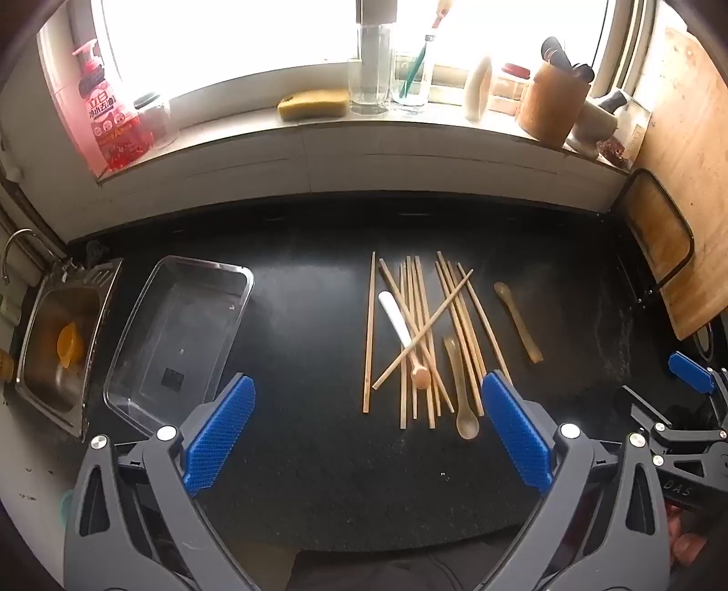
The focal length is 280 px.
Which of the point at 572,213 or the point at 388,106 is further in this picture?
the point at 572,213

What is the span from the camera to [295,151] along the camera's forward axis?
37.7cm

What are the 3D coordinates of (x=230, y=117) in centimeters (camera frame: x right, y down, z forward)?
(-23.3, -30.6, 37.2)

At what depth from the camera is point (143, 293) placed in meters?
0.349

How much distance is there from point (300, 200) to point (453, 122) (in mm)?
285

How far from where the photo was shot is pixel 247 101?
0.358 meters

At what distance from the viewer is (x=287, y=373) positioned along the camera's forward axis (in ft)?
1.122

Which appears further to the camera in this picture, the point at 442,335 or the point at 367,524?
the point at 442,335

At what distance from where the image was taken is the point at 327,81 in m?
0.342

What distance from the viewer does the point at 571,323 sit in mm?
374

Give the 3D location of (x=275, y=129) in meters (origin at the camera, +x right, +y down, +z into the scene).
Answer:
(-0.130, -0.240, 0.340)

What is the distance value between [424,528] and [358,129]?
53.7cm

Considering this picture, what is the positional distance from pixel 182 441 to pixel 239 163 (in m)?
0.437

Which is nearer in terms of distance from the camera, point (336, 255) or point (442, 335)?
point (442, 335)

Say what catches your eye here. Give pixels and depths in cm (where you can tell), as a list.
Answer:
- brown spoon (460, 390): 32.5 cm
- soap bottle (108, 118)
- clear plastic tray (181, 336)
- white-handled spoon (401, 323): 36.3 cm
- steel sink (59, 336)
- wooden cutting board (686, 191)

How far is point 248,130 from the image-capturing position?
1.117 ft

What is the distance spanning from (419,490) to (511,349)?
23.0 centimetres

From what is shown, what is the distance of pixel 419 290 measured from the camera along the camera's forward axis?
15.79 inches
